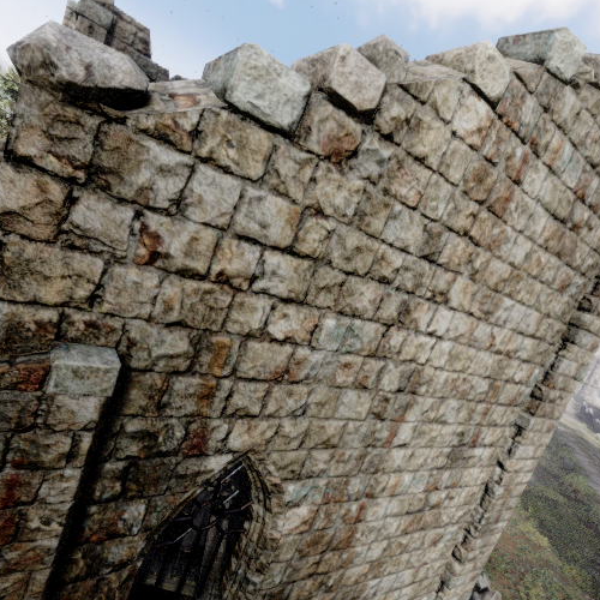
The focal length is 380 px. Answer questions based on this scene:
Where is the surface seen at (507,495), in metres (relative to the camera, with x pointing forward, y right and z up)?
(8.38, 4.54, -4.28)

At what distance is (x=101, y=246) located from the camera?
9.57 ft

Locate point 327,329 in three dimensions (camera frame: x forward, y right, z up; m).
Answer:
(4.46, 0.31, -0.35)

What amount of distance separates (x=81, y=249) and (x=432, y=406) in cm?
550

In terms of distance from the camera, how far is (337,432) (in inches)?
207

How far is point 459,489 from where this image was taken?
7732 millimetres

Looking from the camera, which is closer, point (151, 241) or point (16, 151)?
point (16, 151)

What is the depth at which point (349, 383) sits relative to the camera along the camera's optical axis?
5.03 m

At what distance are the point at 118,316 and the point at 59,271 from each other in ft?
1.81

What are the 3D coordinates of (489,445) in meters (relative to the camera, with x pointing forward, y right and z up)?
(7.80, 3.85, -2.98)

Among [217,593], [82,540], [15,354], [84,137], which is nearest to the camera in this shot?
[84,137]

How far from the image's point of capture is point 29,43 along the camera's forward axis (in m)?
2.31

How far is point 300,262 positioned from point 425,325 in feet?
8.03

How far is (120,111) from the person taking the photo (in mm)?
2772

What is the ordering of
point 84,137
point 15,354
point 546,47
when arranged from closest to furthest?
point 84,137, point 15,354, point 546,47

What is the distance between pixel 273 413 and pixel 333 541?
3066 millimetres

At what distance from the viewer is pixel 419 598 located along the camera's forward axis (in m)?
8.45

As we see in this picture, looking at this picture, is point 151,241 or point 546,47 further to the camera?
point 546,47

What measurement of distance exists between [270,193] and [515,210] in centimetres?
396

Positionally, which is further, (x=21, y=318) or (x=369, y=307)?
(x=369, y=307)

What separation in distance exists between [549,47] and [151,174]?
16.6ft

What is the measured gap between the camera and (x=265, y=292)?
3840 millimetres

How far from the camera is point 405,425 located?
19.7 feet
